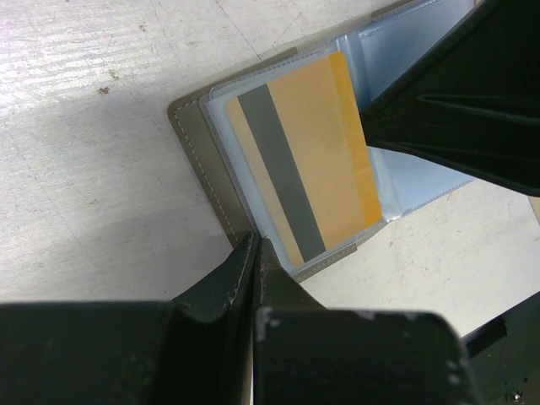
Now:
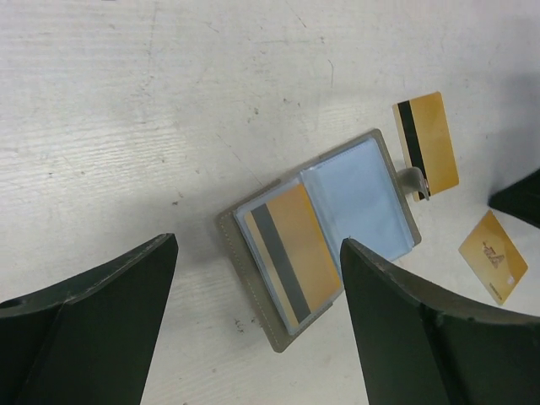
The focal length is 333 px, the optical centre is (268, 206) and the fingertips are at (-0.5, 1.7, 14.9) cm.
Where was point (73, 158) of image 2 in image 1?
out of view
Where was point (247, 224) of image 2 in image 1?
[229, 117]
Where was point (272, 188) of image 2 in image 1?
[281, 62]
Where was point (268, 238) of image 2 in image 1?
[265, 137]
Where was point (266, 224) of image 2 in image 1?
[263, 117]
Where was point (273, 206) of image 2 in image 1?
[280, 88]
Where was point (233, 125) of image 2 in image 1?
out of view
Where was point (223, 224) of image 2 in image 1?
[181, 119]
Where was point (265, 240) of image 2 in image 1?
[258, 140]
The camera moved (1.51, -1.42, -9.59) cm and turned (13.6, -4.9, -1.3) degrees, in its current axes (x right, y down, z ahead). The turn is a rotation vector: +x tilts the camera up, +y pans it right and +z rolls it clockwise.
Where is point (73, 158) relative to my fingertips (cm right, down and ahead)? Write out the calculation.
In image 1: out of view, so can't triangulate
Depth by eye ~ 19.9 cm
Right of the camera ~ -11.8 cm
Down from the camera ~ -2.9 cm
From the fingertips = (right, down, depth) - fingertips = (-11.8, -2.9, 19.9) - (-0.5, 1.7, 14.9) = (-11.3, -4.6, 5.0) cm
Would the fingertips close on that exact spot? no
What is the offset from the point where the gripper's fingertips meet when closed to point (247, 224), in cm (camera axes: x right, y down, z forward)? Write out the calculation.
In image 1: (229, 117)
Lens distortion: small
With the camera's turn undone = (229, 117) rotated by (-13.6, 4.9, 1.3) degrees = (260, 198)
Parallax in y = 198 - 224 = -26 px
Pixels from centre = 198 - 206 = -8 px
Depth = (focal length * move down - pixels from centre * move ahead) / parallax = (333 * (-1.42) - (-8) * (-9.59)) / (-26) = (-472.86 - 76.72) / (-26) = -549.58 / (-26) = 21.1 cm
Right of the camera = (x - centre x) * depth / focal length = (247 - 268) * 21.1 / 333 = -1.3 cm
Down from the camera = (y - centre y) * depth / focal length = (224 - 206) * 21.1 / 333 = 1.1 cm
From the fingertips = (right, down, depth) - fingertips = (-1.3, 1.1, 21.1) - (-0.5, 1.7, 14.9) = (-0.8, -0.6, 6.2) cm
Would the fingertips close on that exact spot? no
